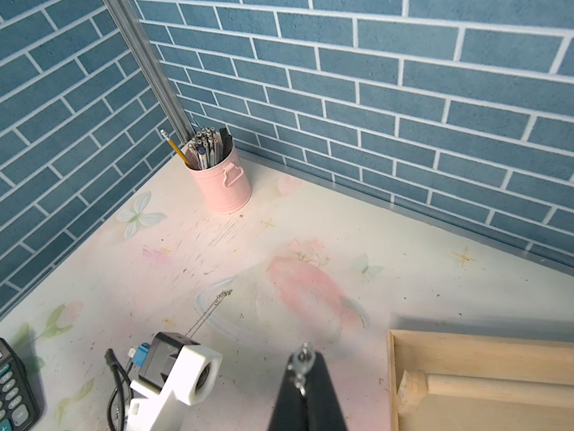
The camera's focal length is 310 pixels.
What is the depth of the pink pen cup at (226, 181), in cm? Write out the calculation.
Actual size ≈ 8.3 cm
Opposite edges: (203, 194), (244, 173)
Size in the image = √((244 - 203)² + (194 - 173)²) = 46 px
Distance from the camera = focal length × actual size / size in the image = 310 × 8.3 / 46 = 55.9 cm
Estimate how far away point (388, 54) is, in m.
0.397
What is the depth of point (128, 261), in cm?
58.6
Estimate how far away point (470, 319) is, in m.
0.433
